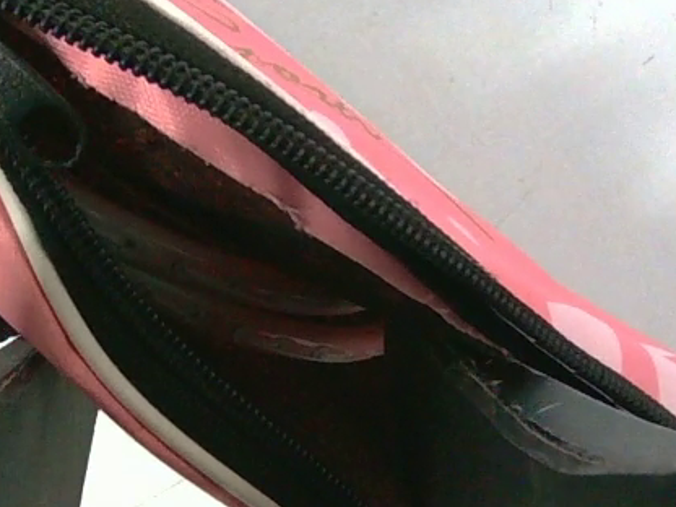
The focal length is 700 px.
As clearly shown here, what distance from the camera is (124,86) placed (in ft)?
0.271

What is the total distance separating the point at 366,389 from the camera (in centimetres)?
13.1

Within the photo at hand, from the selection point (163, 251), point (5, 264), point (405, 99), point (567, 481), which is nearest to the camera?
point (567, 481)

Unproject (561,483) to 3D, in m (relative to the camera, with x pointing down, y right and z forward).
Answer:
(0.021, 0.020, 0.069)

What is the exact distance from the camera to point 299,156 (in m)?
0.089

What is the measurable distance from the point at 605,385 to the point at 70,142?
86 mm

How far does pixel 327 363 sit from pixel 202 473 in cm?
3.1

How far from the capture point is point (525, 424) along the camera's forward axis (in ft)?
0.278

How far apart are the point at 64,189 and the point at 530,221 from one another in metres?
0.290

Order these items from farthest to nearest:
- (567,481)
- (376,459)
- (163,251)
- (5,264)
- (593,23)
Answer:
(593,23)
(376,459)
(163,251)
(5,264)
(567,481)

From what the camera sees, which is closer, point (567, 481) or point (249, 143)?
point (567, 481)

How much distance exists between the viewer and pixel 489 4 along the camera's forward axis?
1.177 ft

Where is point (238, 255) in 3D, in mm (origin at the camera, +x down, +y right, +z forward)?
(0, -17, 115)

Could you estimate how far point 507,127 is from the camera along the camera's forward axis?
352 mm

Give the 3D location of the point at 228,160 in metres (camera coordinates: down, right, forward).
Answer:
(-0.012, -0.014, 0.089)

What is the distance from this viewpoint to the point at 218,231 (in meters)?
0.112

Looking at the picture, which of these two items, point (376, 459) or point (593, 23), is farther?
point (593, 23)

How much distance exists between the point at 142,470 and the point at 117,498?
0.042 ft

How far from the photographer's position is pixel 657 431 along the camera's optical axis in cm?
8.3

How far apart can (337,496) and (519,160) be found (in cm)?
26.7

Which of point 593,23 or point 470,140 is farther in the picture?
point 593,23

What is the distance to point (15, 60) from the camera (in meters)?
0.081
